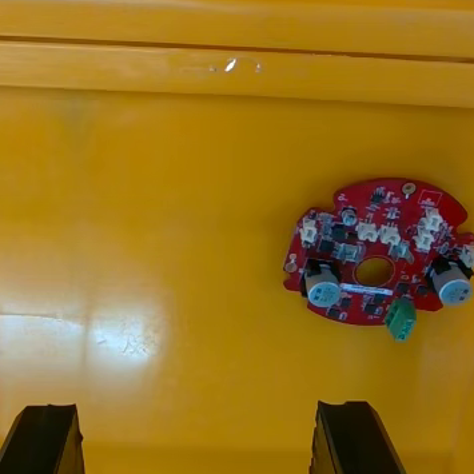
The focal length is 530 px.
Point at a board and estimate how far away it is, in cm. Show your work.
Position in the image: (379, 253)
Edges: (297, 225), (470, 280)
Size in the image = √((470 − 297)² + (280 − 225)²) = 182 px
Real size ≈ 8.7 cm
Distance = focal length × real size / size in the image = 530 × 8.7 / 182 = 25.3 cm
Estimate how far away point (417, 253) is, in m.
0.26
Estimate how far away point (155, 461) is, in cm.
31.8
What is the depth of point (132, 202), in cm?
25.9
